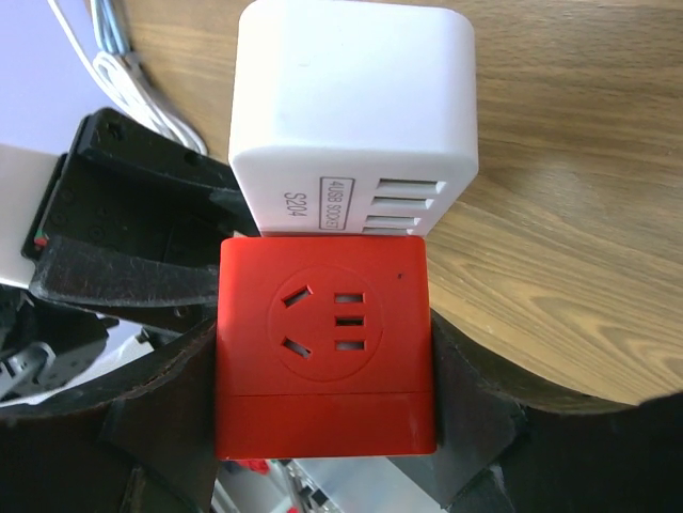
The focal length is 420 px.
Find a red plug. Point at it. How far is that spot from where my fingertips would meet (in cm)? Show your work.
Where the fingertips would meet: at (328, 314), depth ≈ 14.9 cm
Red plug: at (323, 352), depth ≈ 11.1 cm
Ahead = object depth - fingertip depth = 11.1 - 14.9 = -3.8 cm
Right of the fingertips ≈ 0.0 cm
Down from the fingertips ≈ 0.5 cm
Total distance = √(ahead² + right² + down²) = √((-3.8)² + 0.0² + 0.5²) = 3.8 cm
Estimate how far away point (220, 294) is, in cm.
11.7
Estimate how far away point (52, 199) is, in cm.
16.8
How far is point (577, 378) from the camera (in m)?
0.244
